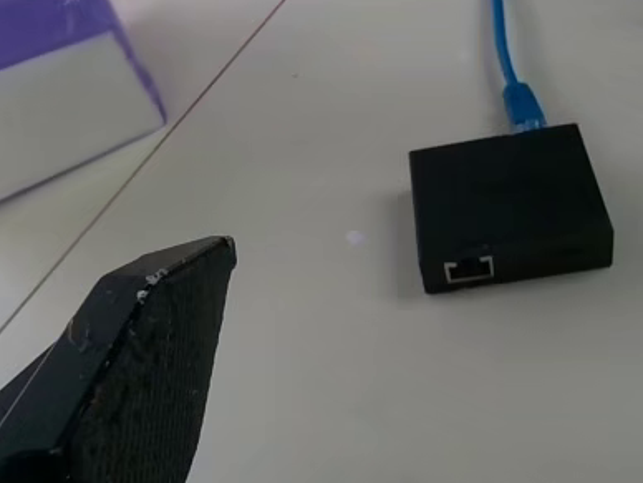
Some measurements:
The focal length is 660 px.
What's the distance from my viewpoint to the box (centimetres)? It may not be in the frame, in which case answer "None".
18.1 cm

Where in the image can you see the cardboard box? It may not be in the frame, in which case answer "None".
None

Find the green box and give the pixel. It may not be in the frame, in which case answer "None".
None

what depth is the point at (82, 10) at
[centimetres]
22.3 cm

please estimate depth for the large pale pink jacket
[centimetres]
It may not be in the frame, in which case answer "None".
None

